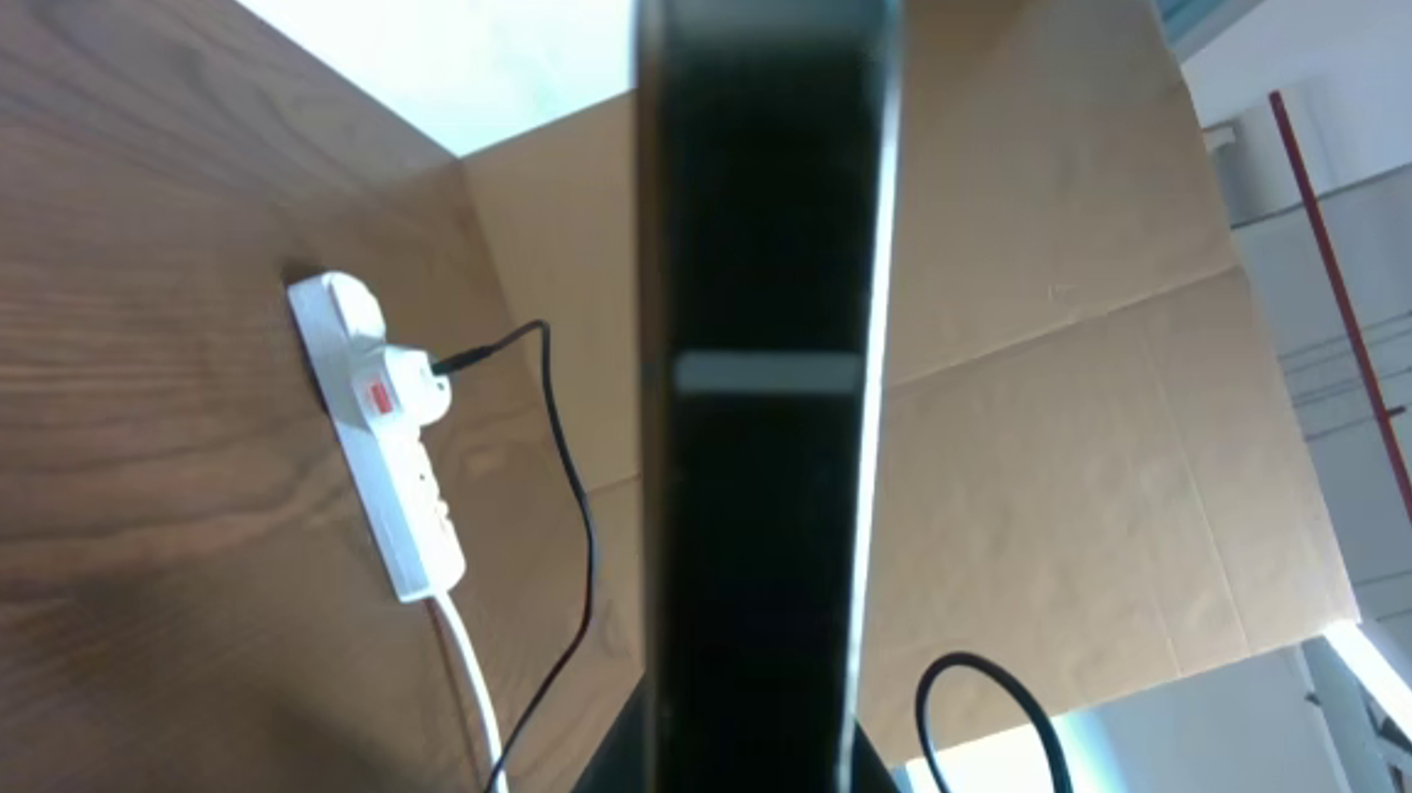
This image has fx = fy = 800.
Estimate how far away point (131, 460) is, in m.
0.32
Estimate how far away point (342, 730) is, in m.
0.40
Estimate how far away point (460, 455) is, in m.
0.64
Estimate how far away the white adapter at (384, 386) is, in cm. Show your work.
Physical size ≈ 20.5 cm
Edge pixels: (343, 274), (456, 580)
Apparent size = √((456 - 343)² + (580 - 274)²) = 326 px
Distance from the camera = focal length · physical size / apparent size = 800 · 20.5 / 326 = 50.3 cm
